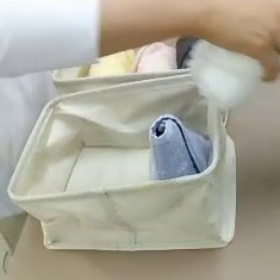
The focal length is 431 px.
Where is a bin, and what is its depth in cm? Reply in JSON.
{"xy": [124, 212], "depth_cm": 52.5}
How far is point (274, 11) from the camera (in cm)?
41.7
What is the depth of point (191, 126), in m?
0.70
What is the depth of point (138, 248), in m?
0.58
